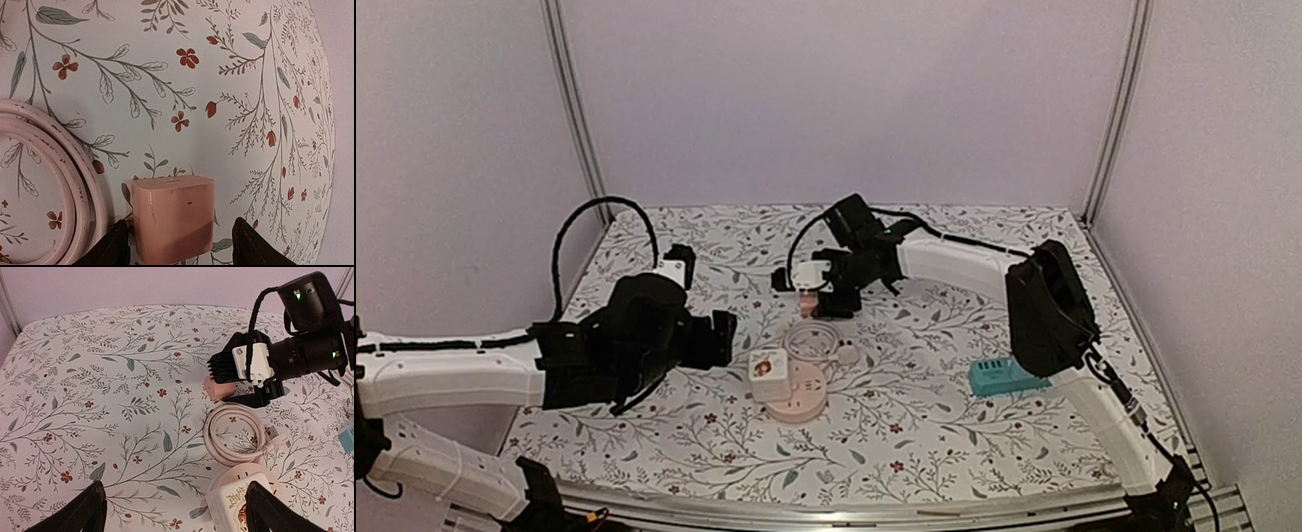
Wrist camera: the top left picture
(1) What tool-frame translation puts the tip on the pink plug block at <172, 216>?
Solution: left by 0.4 cm / up by 1.7 cm / back by 0.5 cm
